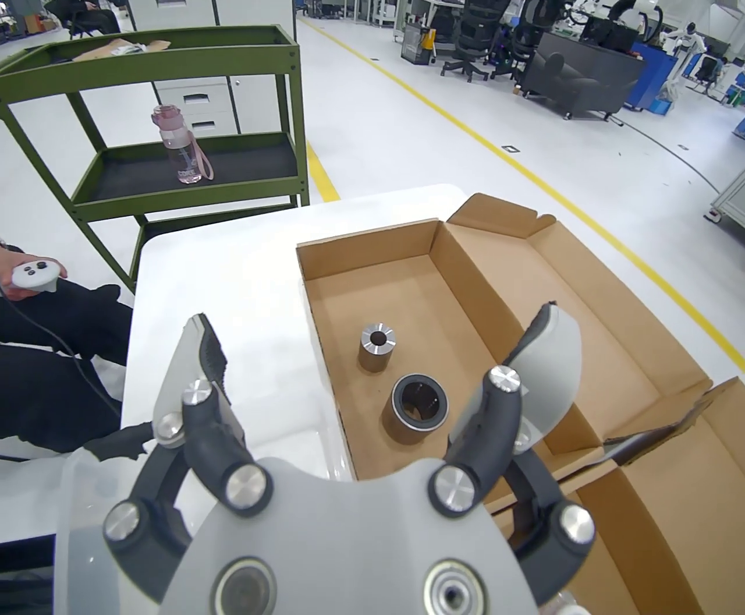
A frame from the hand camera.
Any idea how wide the metal sleeve is?
About 3.5 cm
I'd like the real length of the metal sleeve, please.
About 5.8 cm
What's the 3D distance the metal sleeve seen at (378, 347) to the cardboard box seen at (373, 250)?
About 16.5 cm
What's the range from the camera to the cardboard box?
About 40.5 cm
